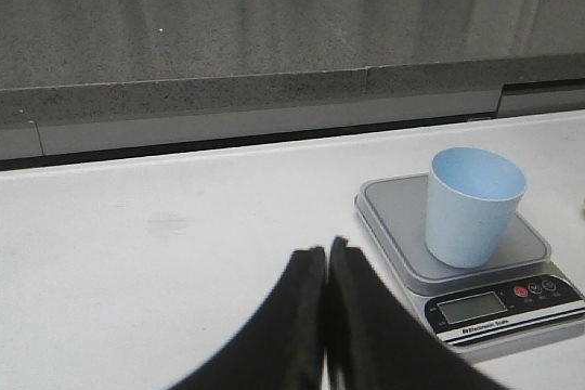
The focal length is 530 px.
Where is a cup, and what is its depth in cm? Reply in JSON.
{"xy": [478, 186], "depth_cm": 46.4}
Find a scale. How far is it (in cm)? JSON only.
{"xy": [514, 303], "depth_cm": 44.5}
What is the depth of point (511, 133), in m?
0.737
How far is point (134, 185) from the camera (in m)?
0.581
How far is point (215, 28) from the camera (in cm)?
72.8
